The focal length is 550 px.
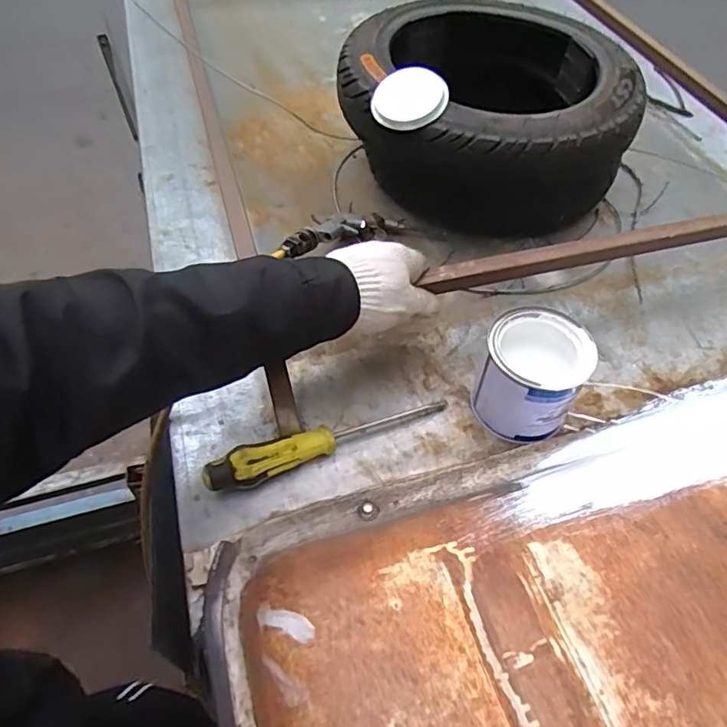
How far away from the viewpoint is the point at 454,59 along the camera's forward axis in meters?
0.768

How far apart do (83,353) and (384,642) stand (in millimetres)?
255

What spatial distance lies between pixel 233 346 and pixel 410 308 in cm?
17.2

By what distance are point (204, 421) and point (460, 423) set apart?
24.0 centimetres

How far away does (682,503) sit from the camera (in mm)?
416

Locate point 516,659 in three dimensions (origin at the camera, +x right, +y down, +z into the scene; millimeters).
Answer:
(94, 183, 343)

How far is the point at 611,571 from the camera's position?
38.2cm

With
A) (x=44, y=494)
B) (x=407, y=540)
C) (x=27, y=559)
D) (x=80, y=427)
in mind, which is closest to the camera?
(x=80, y=427)

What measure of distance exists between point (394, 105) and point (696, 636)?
53.3 centimetres

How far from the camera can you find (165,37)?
92.5 cm

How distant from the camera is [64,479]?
3.735 feet

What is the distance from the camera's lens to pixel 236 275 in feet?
1.303

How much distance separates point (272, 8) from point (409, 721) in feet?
3.925

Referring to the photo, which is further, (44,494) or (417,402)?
(44,494)

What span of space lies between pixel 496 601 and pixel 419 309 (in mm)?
249

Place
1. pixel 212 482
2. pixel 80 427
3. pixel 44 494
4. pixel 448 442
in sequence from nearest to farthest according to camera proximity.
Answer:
pixel 80 427 < pixel 212 482 < pixel 448 442 < pixel 44 494

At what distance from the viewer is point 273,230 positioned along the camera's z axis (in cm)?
68.6

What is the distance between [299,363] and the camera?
1.831 ft

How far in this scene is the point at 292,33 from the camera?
41.92 inches

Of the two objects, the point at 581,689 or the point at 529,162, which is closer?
the point at 581,689

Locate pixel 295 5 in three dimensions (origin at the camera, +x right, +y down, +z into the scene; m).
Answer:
(-0.135, -0.709, 1.086)

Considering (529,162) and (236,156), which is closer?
(529,162)

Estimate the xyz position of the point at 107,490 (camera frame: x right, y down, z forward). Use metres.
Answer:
(-0.574, 0.285, 1.251)
